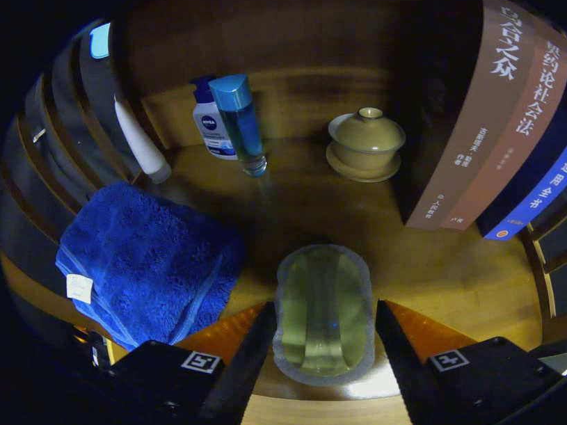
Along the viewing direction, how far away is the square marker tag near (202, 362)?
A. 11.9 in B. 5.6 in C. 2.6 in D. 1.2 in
C. 2.6 in
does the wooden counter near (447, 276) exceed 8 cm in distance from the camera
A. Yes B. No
A. Yes
